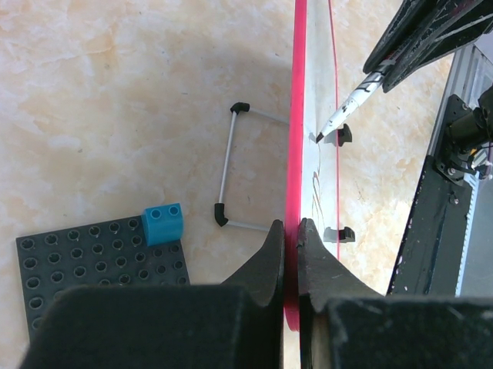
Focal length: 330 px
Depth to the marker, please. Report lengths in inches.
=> 8.2 in
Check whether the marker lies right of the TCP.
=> yep
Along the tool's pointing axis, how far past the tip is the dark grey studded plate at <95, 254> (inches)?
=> 2.3 in
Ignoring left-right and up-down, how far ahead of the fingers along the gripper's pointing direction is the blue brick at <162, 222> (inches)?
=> 3.3 in
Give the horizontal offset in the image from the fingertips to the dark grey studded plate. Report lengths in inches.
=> 6.9 in to the left
